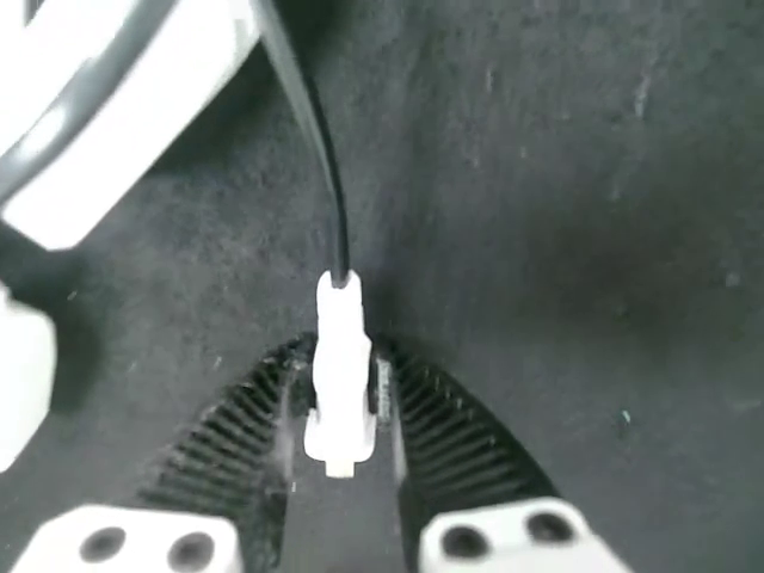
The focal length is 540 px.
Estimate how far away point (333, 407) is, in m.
0.12
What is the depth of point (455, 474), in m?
0.09
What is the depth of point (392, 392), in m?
0.11
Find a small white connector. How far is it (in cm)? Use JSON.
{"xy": [340, 429], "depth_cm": 11.8}
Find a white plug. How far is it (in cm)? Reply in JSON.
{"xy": [28, 331], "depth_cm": 12.4}
